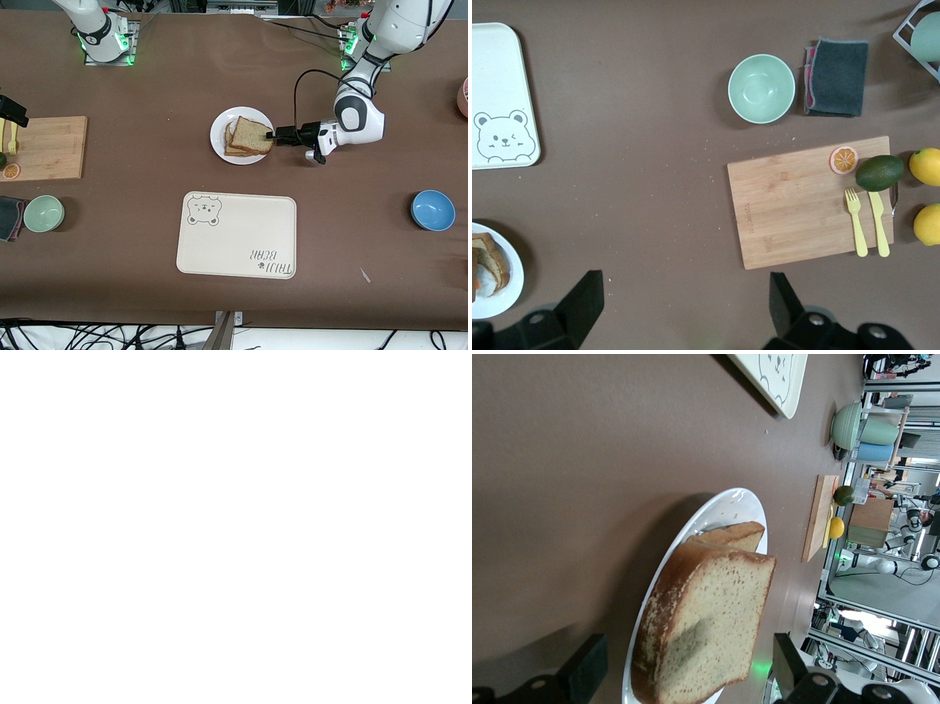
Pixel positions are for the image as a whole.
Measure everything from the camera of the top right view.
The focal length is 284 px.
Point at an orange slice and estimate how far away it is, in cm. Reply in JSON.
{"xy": [843, 159], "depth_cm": 56.4}
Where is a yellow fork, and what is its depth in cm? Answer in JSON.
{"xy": [856, 227], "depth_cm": 59.5}
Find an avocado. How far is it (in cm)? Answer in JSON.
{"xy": [879, 172], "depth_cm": 51.7}
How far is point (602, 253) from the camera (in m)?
0.619
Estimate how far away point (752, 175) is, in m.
0.573
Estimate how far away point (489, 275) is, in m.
0.592
